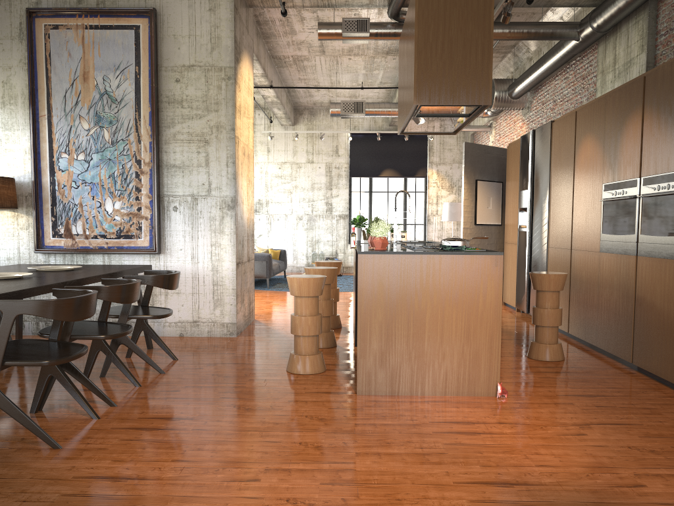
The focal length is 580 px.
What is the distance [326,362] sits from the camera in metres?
6.36

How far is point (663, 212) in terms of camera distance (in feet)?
18.0

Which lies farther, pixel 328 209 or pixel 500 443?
pixel 328 209

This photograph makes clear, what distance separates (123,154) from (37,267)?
204 centimetres

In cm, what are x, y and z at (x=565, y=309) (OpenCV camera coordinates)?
(310, 51, 793)

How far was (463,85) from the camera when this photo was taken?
4.95m

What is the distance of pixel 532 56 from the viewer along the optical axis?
473 inches

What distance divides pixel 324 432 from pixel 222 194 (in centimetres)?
431

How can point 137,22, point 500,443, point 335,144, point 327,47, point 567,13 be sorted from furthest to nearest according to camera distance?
point 335,144 → point 327,47 → point 567,13 → point 137,22 → point 500,443

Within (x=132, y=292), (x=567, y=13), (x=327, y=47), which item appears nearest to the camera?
(x=132, y=292)

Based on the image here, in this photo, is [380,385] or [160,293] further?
[160,293]

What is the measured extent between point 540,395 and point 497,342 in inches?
24.3

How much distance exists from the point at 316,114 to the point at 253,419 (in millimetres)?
15321

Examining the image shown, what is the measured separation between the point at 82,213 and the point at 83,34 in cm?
228

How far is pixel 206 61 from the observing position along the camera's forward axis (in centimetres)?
750

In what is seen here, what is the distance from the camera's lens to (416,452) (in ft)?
12.5

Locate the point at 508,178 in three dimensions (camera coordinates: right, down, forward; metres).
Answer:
(3.17, -1.73, 10.80)

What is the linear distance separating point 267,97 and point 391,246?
9.42 meters

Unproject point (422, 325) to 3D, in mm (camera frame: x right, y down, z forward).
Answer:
(744, 467, 5053)

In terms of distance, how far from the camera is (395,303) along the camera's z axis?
505cm

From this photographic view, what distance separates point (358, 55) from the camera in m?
13.0

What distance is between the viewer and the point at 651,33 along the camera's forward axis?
7.36 m

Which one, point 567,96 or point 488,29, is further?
point 567,96
